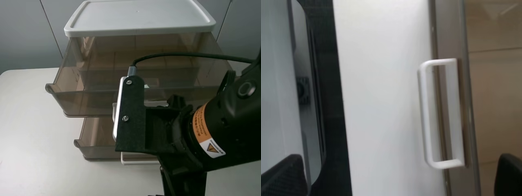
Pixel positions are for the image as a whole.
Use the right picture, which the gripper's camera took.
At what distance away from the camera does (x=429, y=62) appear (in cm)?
23.6

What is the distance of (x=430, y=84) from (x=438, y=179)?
0.12 metres

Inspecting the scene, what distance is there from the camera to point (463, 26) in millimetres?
208

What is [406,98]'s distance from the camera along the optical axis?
293 millimetres

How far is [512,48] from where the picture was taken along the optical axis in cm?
30.9

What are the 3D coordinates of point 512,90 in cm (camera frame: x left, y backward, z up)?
(-14.8, -31.1, 1.0)

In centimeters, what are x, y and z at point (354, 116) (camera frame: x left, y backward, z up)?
(4.4, -28.6, -2.0)

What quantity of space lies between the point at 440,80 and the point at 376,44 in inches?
3.37

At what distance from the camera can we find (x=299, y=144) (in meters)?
0.43

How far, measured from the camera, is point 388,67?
289 mm

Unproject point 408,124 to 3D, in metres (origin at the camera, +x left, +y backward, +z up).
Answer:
(-0.019, -0.295, -0.030)

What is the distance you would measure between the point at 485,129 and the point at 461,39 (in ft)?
0.47

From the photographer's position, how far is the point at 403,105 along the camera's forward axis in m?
0.29

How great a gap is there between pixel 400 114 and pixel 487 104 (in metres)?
0.11

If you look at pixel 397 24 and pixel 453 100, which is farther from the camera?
pixel 397 24

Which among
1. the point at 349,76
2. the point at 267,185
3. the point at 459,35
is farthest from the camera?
the point at 349,76

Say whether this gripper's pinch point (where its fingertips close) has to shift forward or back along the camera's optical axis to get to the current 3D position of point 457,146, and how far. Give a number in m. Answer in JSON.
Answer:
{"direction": "forward", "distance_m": 0.112}

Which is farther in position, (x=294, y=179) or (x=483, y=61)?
(x=483, y=61)

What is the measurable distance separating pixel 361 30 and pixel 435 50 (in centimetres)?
8.7

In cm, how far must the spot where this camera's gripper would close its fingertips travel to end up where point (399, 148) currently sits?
17.7

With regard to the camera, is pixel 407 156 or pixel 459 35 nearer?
pixel 459 35

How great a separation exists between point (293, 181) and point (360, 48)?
0.686 feet

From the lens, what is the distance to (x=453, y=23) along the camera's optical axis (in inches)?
8.84

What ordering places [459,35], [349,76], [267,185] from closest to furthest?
[267,185], [459,35], [349,76]

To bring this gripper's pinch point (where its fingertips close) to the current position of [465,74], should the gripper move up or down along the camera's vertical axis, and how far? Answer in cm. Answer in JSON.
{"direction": "up", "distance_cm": 5.0}

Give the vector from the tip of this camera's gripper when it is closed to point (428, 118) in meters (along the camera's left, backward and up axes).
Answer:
(-0.030, -0.105, 0.012)

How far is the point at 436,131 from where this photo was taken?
0.970 ft
